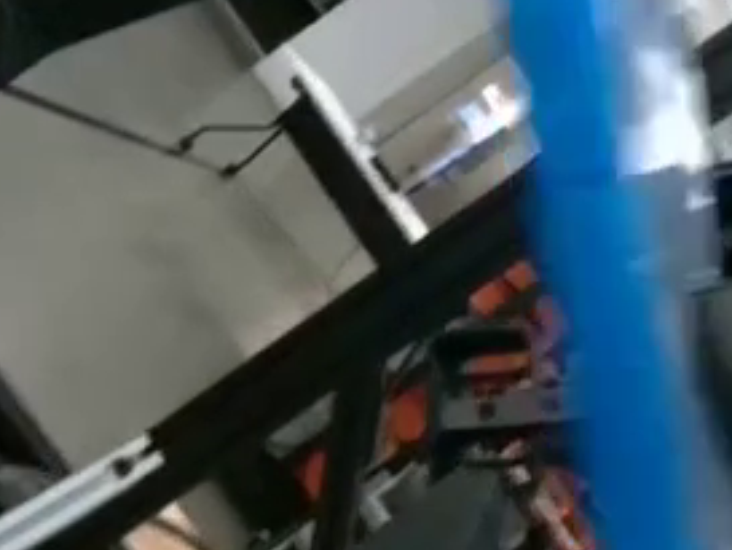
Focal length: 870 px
Tell me if pixel (41, 266) is farther away than pixel (422, 336).
Answer:
Yes.
Which object lies further away from the lens, pixel (132, 154) or pixel (341, 221)?
Answer:
Pixel (341, 221).
Is pixel (435, 299) out past 8.5 inches from the camera?
Answer:
Yes.
Along the viewing direction, how far away is pixel (138, 476)? A rough figure will do.
Answer:
19 inches.
Depth reading at pixel (390, 280)? A rough figure will do.
Answer:
18 inches.
